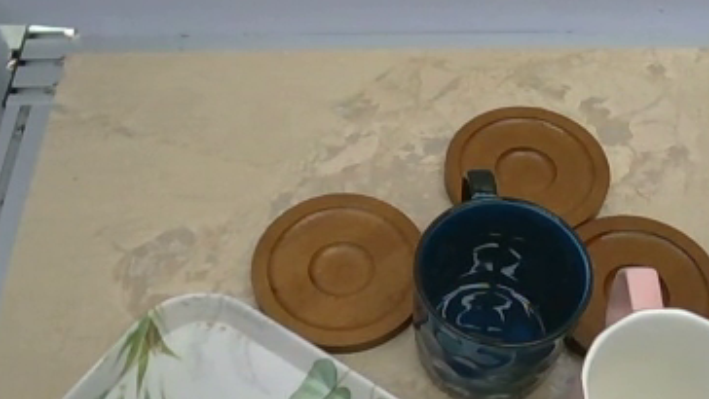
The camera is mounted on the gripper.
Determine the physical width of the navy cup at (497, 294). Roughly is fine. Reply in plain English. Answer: Approximately 8 centimeters.
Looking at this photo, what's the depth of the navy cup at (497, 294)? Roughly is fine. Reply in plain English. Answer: Its depth is about 43 centimeters.
